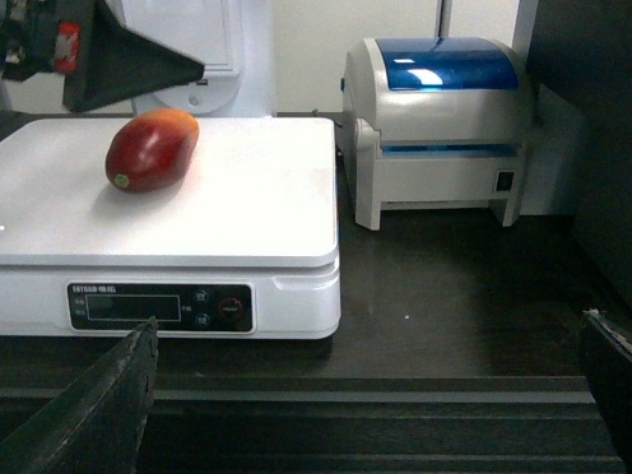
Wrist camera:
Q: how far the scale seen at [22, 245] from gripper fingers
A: around 13.4 inches
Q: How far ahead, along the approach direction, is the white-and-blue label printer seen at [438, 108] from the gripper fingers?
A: around 15.6 inches
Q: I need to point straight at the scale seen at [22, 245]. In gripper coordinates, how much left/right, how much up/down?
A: 8.6 inches to the left, 5.0 inches down
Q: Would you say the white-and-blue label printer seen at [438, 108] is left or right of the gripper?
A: right
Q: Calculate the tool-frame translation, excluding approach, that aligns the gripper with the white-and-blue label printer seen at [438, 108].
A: 4.1 inches to the right, 3.1 inches down
